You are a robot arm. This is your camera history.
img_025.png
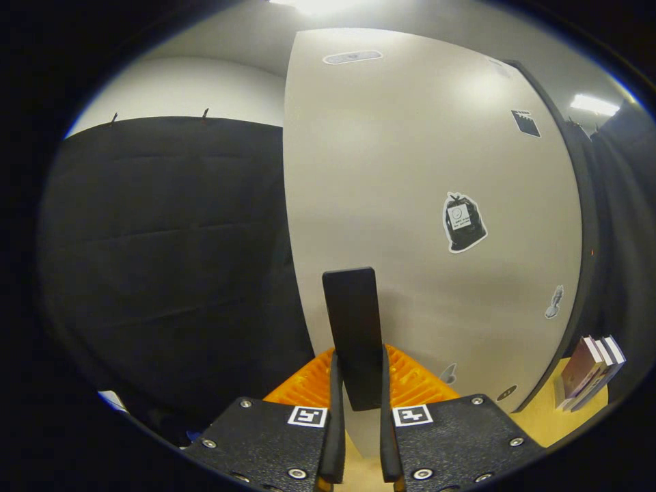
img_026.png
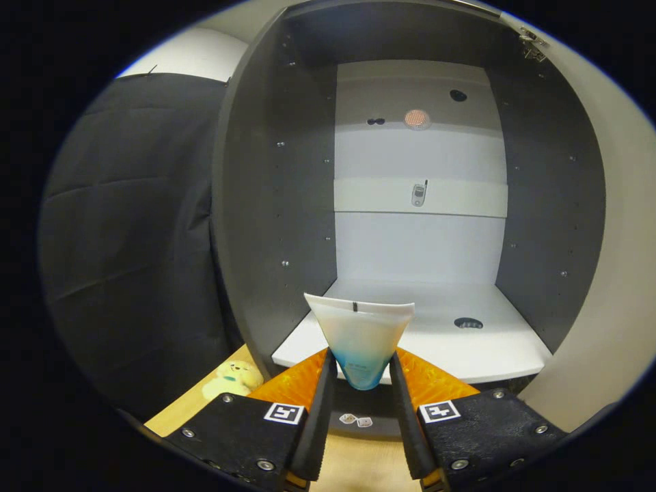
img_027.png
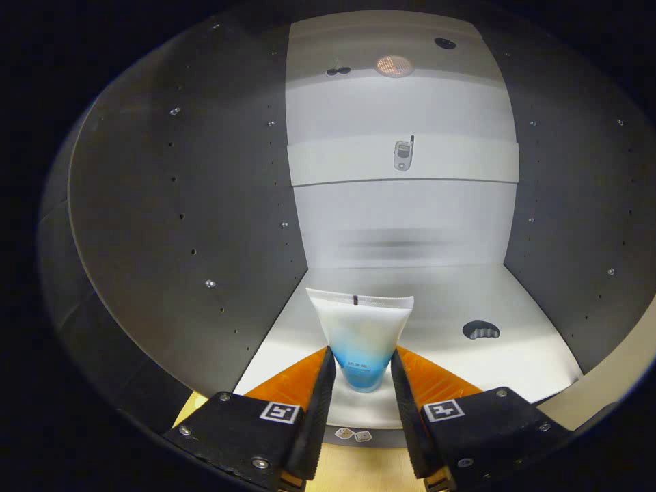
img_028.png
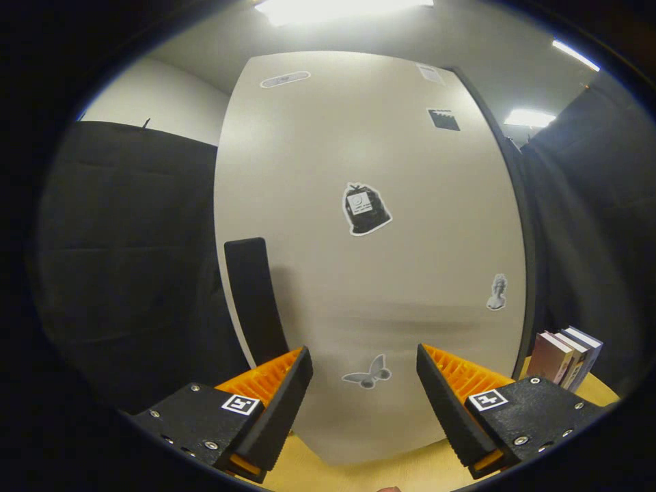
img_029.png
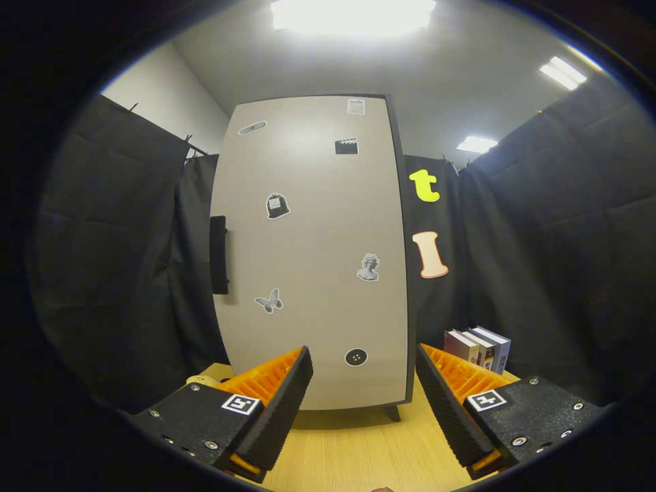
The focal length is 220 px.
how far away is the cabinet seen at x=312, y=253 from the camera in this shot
33.8 centimetres

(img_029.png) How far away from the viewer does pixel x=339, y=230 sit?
34.6 centimetres

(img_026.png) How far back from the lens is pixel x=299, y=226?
30.7 centimetres

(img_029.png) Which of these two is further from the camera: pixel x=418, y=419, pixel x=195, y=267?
pixel x=195, y=267

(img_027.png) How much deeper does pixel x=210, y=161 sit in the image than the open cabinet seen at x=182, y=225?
2.2 centimetres

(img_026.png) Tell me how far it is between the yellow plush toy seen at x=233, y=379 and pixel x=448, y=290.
52.2 centimetres

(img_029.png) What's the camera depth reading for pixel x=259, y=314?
31.8 centimetres

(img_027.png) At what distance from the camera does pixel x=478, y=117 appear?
21.2 centimetres

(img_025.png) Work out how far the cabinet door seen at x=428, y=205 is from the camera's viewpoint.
15.0 centimetres

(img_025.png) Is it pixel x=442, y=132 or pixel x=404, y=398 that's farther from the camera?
pixel x=442, y=132

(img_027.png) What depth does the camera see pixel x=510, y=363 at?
12.9 centimetres

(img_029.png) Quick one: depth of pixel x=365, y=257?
34.1 centimetres

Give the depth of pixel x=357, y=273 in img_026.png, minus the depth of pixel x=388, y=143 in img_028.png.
24.9 centimetres

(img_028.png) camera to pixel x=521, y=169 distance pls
83.2 centimetres

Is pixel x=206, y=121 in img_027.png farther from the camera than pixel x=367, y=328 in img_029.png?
no

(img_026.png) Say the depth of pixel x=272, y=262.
24.6 centimetres

